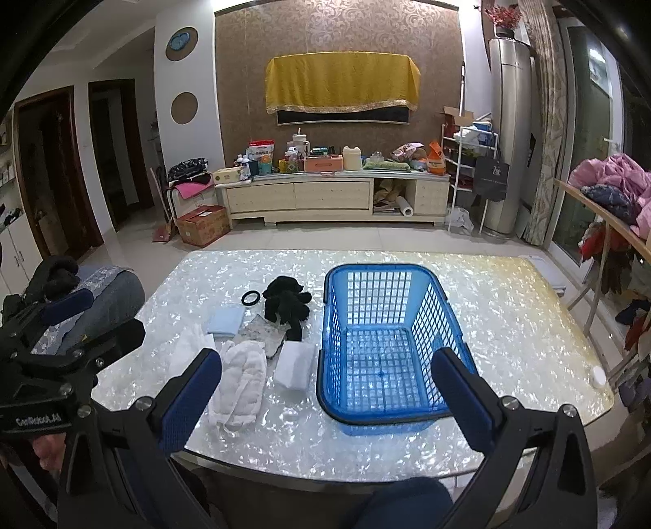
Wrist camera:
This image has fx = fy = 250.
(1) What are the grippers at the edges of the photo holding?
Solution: Nothing, they look empty
(2) If I'm looking through this camera, how far away is pixel (x=447, y=82)? In m, please. Number only.
Solution: 1.38
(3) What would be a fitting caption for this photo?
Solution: Two grippers reach over a shiny covered table with a blue basket and small cloth items in a cluttered living room.
(4) how far apart the blue plastic lattice basket near (x=383, y=346) and pixel (x=481, y=186)
In m, please. Number only.
Solution: 1.63
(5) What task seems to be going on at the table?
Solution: Someone seems to be sorting or tidying small items on the table, probably to put them in the basket.
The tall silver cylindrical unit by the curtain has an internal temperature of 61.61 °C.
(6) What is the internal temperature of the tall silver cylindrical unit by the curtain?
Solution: Its internal temperature is 61.61 °C.
(7) depth of the blue plastic lattice basket near (x=383, y=346)
In m, please. Number only.
Solution: 0.44
